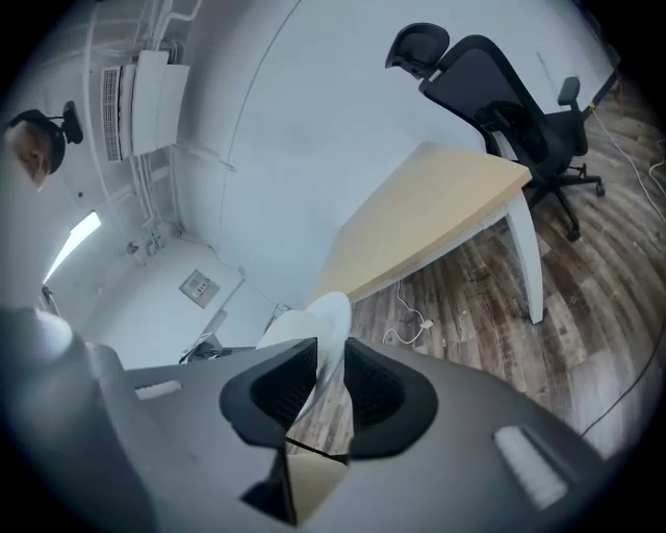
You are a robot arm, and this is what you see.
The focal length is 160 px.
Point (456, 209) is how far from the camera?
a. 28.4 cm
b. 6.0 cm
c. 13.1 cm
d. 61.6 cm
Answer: a
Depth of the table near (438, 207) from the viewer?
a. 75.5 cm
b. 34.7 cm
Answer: b
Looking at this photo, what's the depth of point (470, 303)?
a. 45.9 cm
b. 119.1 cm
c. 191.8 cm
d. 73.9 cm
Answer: d
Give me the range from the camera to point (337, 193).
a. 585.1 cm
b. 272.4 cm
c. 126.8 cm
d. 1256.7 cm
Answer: c
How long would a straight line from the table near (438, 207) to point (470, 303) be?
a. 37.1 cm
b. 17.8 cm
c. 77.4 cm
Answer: c
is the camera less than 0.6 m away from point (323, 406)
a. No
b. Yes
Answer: a
